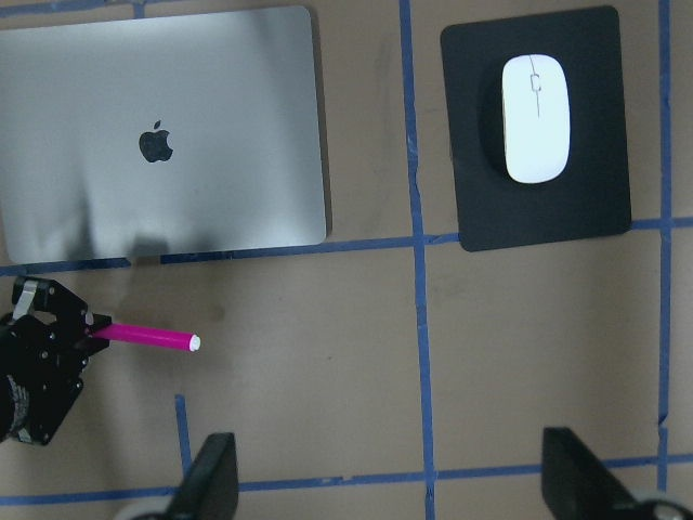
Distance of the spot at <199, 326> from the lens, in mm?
500
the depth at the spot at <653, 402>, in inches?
20.0
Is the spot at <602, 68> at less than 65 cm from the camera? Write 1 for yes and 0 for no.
1
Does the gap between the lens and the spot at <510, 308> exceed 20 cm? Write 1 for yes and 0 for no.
1
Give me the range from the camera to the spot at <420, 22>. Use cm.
46.3
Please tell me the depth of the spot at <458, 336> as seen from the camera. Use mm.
500
